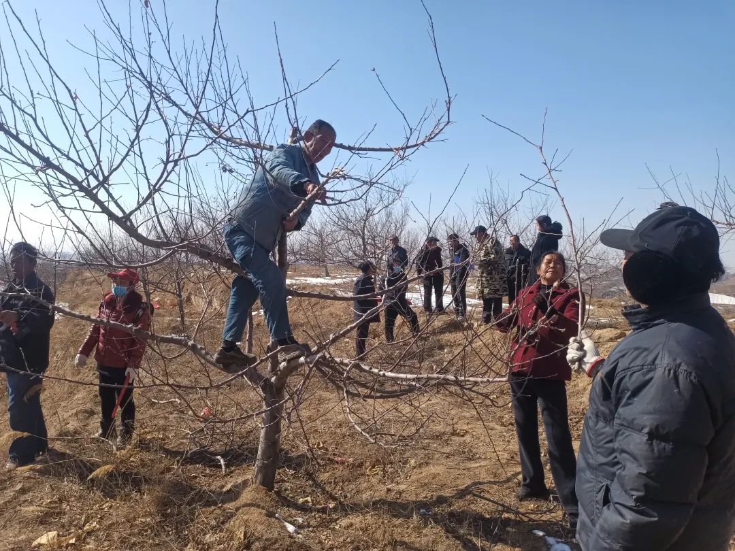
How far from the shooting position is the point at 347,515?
10.8ft

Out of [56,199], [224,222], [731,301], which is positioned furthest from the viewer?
[731,301]

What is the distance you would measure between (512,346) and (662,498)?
2191mm

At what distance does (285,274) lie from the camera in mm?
3043

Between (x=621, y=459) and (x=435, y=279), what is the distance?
7.64 metres

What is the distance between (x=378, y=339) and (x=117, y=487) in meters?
5.04

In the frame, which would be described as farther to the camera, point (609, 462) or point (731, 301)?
point (731, 301)

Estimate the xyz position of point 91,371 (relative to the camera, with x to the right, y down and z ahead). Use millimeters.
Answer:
(-4766, 1651, 7773)

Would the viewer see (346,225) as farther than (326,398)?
No

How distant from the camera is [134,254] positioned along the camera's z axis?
5047 millimetres

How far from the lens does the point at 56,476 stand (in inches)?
152

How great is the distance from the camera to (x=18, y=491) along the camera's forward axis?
3645mm

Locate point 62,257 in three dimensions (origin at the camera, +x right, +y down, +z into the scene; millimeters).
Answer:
(-2449, -145, 3611)

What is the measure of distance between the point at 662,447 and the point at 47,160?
262 centimetres

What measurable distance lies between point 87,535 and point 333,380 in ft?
7.11

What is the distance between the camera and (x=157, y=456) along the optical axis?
3986 mm

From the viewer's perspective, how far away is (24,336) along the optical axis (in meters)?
3.85

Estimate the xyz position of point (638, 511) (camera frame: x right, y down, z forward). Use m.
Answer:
(0.75, 0.65, 1.24)

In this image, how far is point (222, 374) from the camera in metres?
6.98

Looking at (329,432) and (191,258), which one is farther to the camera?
(329,432)

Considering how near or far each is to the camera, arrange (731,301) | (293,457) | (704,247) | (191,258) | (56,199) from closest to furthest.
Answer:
(704,247) < (56,199) < (191,258) < (293,457) < (731,301)

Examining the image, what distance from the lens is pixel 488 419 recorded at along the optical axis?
533 centimetres

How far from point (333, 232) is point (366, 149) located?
2.24 meters
